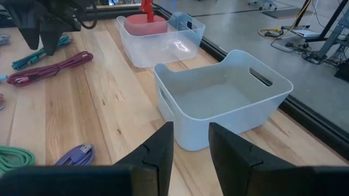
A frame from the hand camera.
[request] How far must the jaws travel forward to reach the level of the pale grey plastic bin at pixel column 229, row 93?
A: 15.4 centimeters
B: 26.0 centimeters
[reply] B
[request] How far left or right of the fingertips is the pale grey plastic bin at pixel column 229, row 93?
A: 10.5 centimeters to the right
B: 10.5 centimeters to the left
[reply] A
